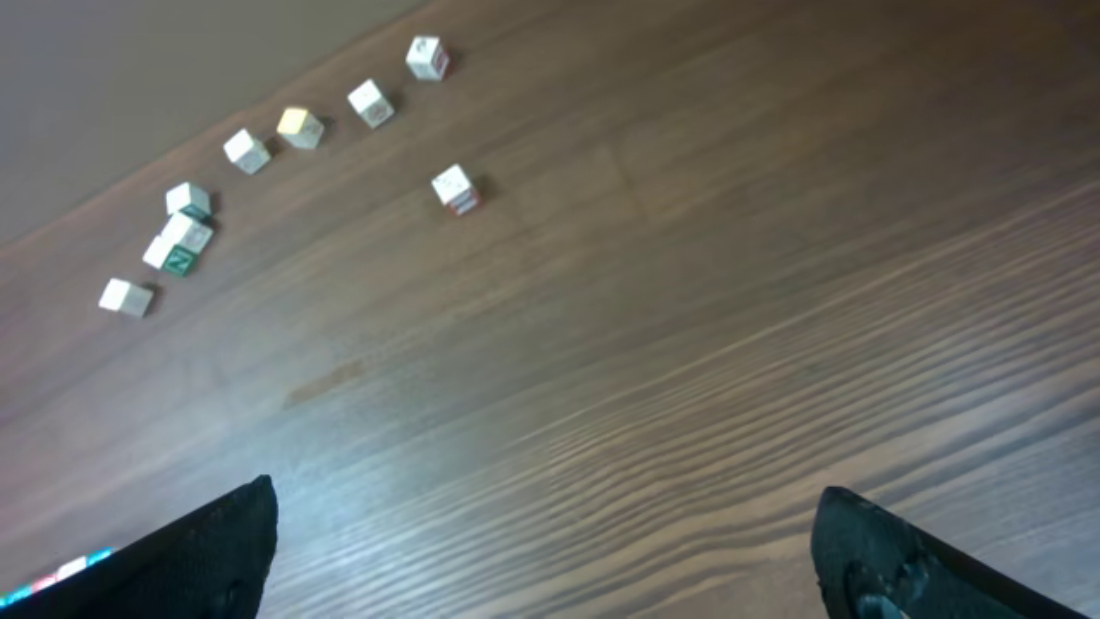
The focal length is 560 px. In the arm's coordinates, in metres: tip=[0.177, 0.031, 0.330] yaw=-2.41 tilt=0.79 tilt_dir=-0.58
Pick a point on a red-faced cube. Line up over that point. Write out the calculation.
Red-faced cube: pixel (456, 189)
Going straight down, the gripper lands at: (659, 502)
Error right in the picture: about -0.164 m
Error up in the picture: about 0.264 m
Picture right, in the arm's axes = (cos(yaw), sin(yaw)) = (cos(-2.41), sin(-2.41)) = (-0.744, -0.668)
Picture up, in the arm's axes = (-sin(yaw), cos(yaw)) = (0.668, -0.744)
Move = error right * picture right + error up * picture up = -0.164 * (-0.744, -0.668) + 0.264 * (0.668, -0.744) = (0.298, -0.087) m
New position = tip + move = (0.177, 0.031) + (0.298, -0.087) = (0.475, -0.056) m
Distance to move = sqrt(0.298^2 + (-0.087)^2) = 0.310 m
Lined up to begin with (within 0.02 m)? 0.310 >= 0.02, so no
